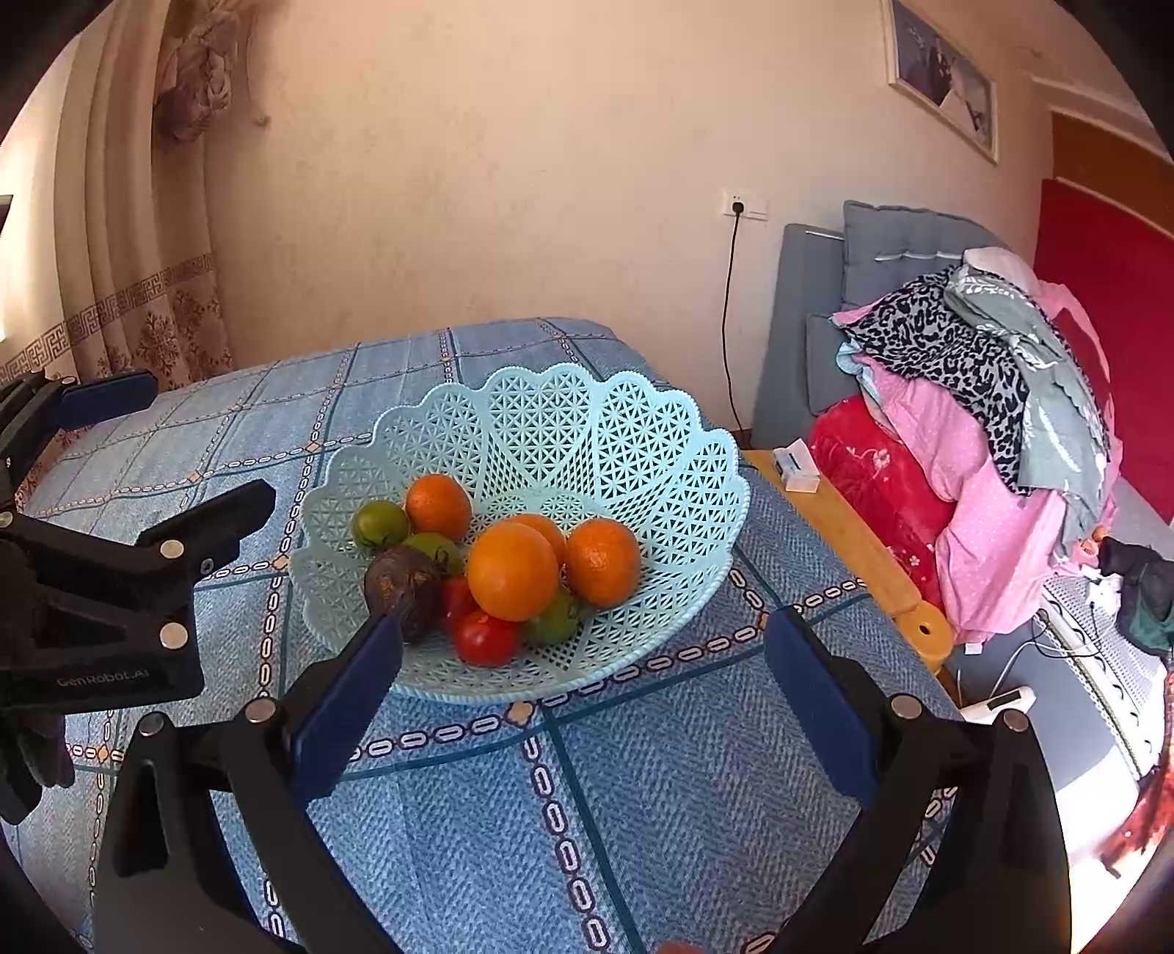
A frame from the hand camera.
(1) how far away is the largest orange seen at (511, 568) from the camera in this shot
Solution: Estimated at 159 mm.
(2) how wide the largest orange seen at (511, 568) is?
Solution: I'd put it at 34 mm.
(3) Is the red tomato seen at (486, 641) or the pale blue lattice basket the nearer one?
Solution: Should be the red tomato.
